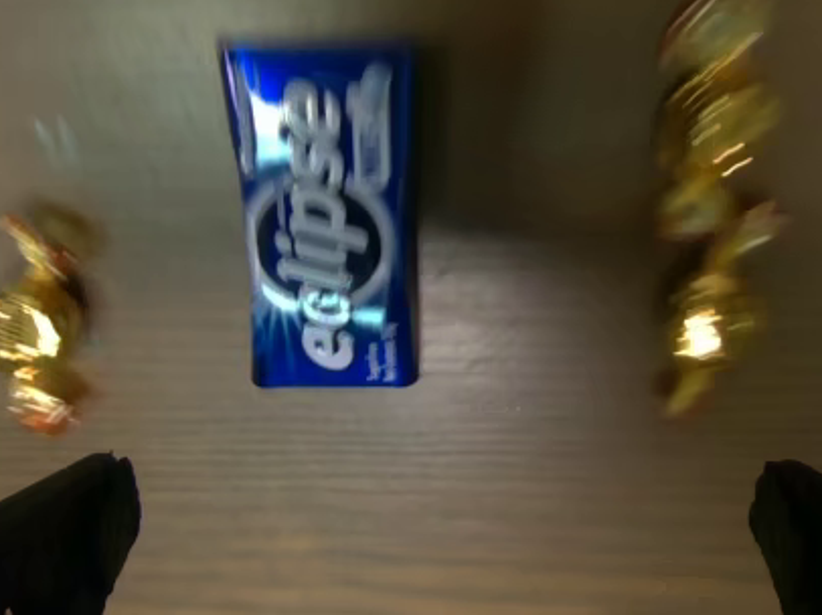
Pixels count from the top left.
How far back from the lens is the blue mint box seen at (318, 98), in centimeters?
13.2 cm
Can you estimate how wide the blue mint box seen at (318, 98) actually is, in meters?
0.035 m
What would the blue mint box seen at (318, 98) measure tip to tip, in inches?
2.9 in
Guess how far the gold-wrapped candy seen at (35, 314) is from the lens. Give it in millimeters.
154 mm
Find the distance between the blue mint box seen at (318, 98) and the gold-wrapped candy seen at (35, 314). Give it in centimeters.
8.7 cm
